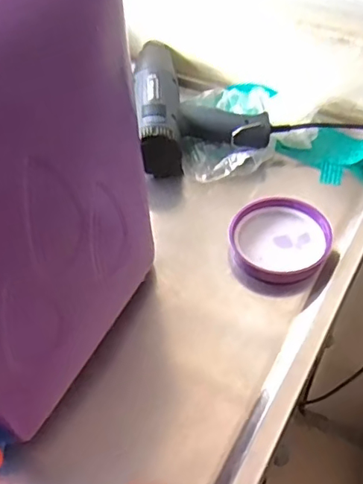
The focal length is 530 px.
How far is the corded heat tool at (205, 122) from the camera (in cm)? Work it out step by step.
Edges: (136, 117), (269, 118)
Real span across the view ≈ 18.7 cm
Span in pixels = sqrt((269 - 136)^2 + (118 - 117)^2) = 133 px
Distance = focal length * real span / span in pixels = 530 * 18.7 / 133 = 74.5 cm
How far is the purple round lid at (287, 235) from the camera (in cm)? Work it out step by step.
Edges: (228, 241), (333, 241)
Real span across the view ≈ 12.6 cm
Span in pixels = 333 - 228 = 105 px
Distance = focal length * real span / span in pixels = 530 * 12.6 / 105 = 63.6 cm
